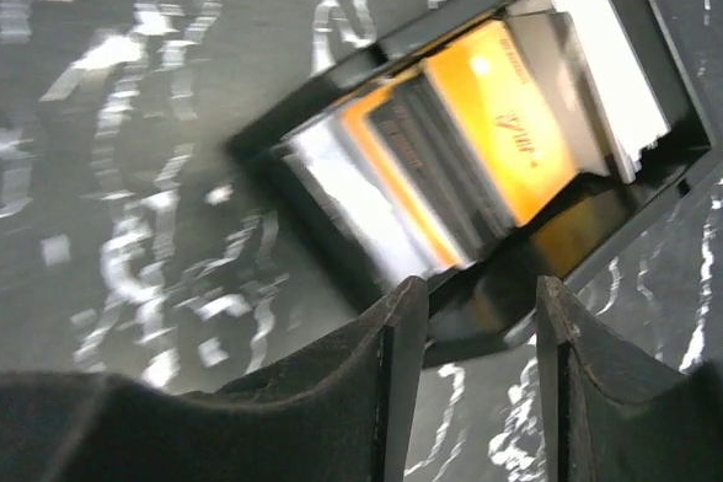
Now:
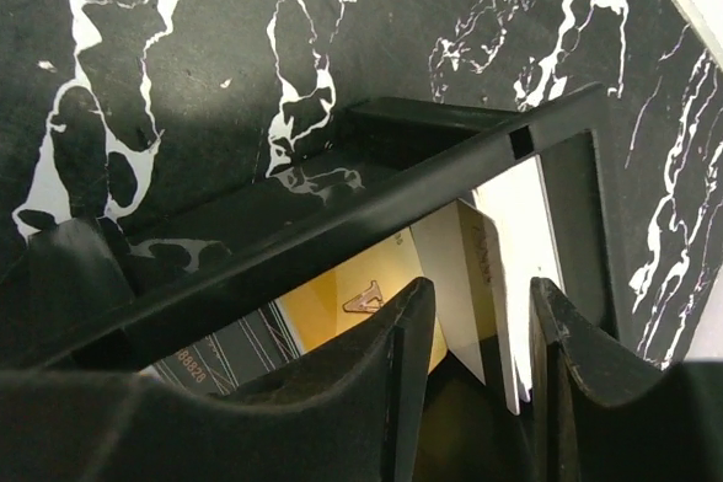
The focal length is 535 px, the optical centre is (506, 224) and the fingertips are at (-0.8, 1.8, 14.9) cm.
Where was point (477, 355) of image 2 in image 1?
[602, 166]
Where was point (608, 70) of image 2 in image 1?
out of view
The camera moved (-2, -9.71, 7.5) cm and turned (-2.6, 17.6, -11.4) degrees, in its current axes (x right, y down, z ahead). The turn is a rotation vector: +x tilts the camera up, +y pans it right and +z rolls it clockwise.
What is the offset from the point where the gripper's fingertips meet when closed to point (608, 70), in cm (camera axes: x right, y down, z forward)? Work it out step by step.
Match in image 1: out of view, so can't triangulate
Depth ≈ 26.3 cm
Right of the camera = (x − centre x) × depth ÷ focal length = (608 − 506) × 26.3 ÷ 535 = 5.0 cm
Down from the camera = (y − centre y) × depth ÷ focal length = (70 − 224) × 26.3 ÷ 535 = -7.6 cm
From the fingertips = (right, down, depth) − fingertips = (5.0, -7.6, 26.3) − (-0.8, 1.8, 14.9) = (5.8, -9.4, 11.4) cm
Between the fingers? no
